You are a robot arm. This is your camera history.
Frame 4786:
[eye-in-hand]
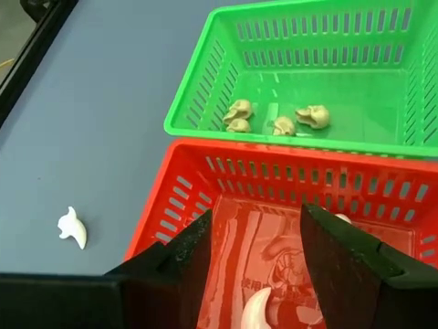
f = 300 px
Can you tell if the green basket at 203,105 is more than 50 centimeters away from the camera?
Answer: No.
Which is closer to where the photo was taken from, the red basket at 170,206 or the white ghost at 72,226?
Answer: The nearer one is the red basket.
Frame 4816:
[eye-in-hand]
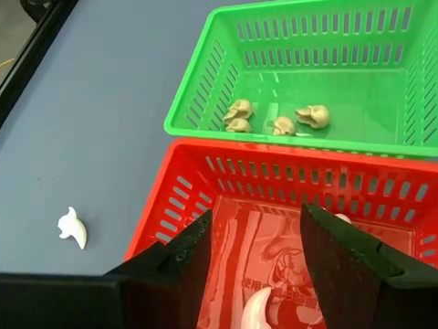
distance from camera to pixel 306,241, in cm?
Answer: 9.5 centimeters from the camera.
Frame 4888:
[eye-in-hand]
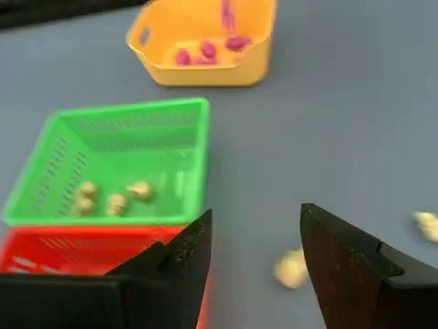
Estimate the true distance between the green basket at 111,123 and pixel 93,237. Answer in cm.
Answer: It comes to 11.6 centimeters.
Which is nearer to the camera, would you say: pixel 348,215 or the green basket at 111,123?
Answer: Pixel 348,215 is closer to the camera.
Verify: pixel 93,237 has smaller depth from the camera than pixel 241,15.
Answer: Yes.
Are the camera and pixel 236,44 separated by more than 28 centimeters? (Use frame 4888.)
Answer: Yes.
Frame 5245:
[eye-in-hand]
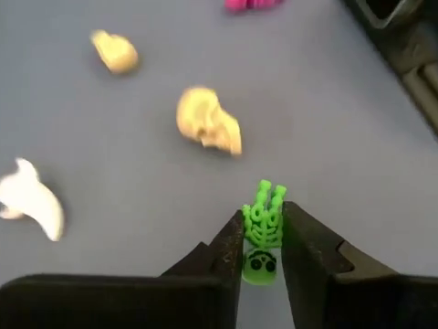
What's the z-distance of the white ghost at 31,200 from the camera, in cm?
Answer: It's 12.0 centimeters away.
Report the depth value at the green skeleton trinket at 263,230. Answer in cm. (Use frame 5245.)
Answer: The camera is 9.9 centimeters from the green skeleton trinket at 263,230.
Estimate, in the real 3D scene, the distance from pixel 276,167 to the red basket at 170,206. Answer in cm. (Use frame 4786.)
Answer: Straight line: 6.5 centimeters.
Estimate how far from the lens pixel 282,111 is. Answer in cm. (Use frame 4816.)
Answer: About 22.6 centimeters.
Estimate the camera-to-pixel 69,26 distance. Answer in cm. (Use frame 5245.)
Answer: It's about 16.4 centimeters away.
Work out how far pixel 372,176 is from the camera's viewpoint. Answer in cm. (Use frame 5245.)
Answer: Depth: 12.8 centimeters.
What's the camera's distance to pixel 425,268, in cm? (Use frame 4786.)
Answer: About 6.0 centimeters.
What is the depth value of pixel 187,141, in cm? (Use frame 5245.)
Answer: The depth is 13.7 centimeters.
